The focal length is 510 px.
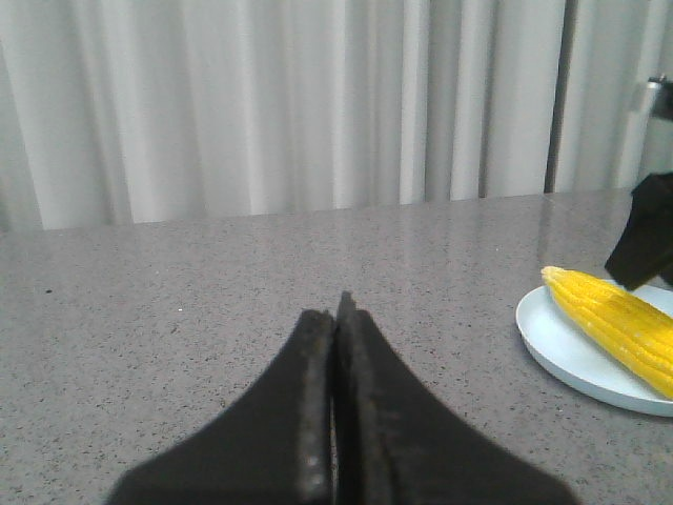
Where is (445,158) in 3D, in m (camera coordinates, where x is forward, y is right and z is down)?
(0.828, 0.173, -0.114)

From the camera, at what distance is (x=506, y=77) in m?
0.795

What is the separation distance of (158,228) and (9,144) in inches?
9.03

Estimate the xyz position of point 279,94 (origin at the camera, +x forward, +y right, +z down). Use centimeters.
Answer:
(74.9, -8.4, -19.6)

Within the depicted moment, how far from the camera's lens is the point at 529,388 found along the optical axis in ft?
1.305

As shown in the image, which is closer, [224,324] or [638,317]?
[638,317]

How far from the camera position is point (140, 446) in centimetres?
35.5

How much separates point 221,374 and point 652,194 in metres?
0.347

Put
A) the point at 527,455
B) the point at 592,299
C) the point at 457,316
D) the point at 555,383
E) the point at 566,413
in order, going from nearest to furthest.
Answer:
the point at 527,455 < the point at 566,413 < the point at 555,383 < the point at 592,299 < the point at 457,316

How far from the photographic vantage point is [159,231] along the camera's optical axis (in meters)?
0.738

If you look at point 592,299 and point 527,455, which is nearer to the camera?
point 527,455

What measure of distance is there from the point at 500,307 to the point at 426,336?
9.3cm

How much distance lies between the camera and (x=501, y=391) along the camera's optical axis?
395mm

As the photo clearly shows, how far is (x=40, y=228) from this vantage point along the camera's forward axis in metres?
0.762

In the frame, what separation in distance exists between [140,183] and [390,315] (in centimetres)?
44.8

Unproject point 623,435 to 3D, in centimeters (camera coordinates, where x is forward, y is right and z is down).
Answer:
(35.0, 19.3, 13.9)

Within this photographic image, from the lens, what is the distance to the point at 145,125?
72.4cm

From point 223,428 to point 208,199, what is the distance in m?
0.756

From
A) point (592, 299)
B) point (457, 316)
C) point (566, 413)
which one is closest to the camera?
point (566, 413)

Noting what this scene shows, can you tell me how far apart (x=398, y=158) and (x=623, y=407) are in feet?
1.678

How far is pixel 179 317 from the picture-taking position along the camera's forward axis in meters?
0.515

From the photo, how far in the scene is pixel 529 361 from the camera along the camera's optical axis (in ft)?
1.406
